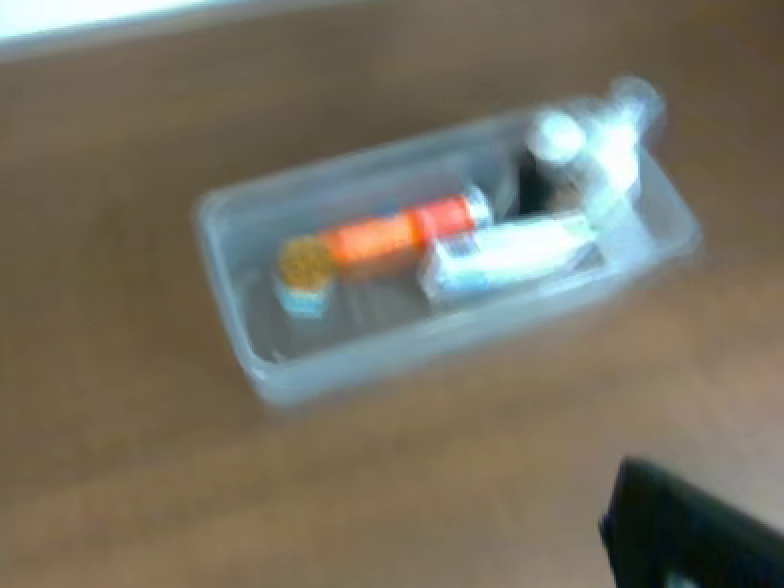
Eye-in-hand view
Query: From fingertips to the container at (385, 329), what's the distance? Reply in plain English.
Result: That's about 0.401 metres.
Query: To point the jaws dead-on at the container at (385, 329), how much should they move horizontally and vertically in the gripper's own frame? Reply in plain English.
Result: Go 0.063 metres right and 0.185 metres down.
